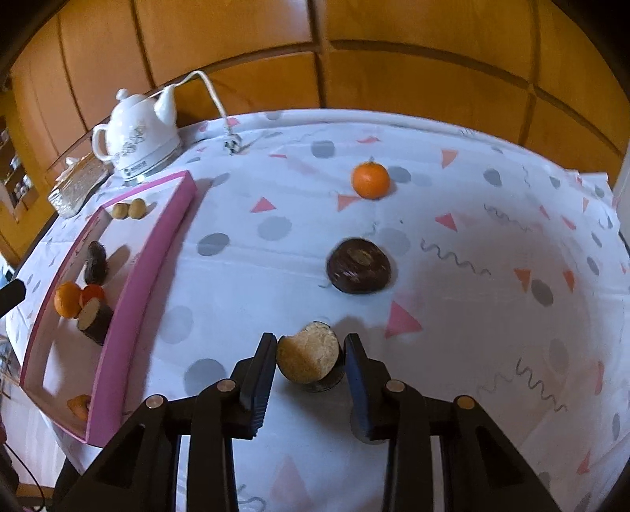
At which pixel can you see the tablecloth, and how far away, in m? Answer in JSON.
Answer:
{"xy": [473, 315], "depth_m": 0.145}

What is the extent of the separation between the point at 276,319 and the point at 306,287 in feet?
0.105

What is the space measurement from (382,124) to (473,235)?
0.869ft

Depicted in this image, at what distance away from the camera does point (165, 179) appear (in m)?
0.259

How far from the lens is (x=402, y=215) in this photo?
0.214m

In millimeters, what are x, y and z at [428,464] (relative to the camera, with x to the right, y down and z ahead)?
(30, 48, 42)

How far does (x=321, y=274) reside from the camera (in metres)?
0.177

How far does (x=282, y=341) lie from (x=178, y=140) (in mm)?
477

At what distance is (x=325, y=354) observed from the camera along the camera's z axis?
11.4cm

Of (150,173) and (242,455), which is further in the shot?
(150,173)

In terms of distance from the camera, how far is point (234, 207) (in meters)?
0.237

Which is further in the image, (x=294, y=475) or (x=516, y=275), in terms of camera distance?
(x=516, y=275)

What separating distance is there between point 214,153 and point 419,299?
377 mm

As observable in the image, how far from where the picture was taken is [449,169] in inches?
9.85

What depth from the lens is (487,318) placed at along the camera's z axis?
0.465ft

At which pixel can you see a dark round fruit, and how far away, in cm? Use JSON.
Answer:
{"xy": [359, 266], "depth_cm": 15.4}

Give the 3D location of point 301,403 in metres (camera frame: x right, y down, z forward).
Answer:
(-0.004, 0.072, 0.122)

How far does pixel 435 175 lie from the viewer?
9.91 inches

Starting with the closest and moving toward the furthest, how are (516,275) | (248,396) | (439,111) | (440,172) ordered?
(248,396) → (516,275) → (440,172) → (439,111)

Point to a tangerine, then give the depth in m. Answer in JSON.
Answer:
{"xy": [370, 180], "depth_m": 0.213}
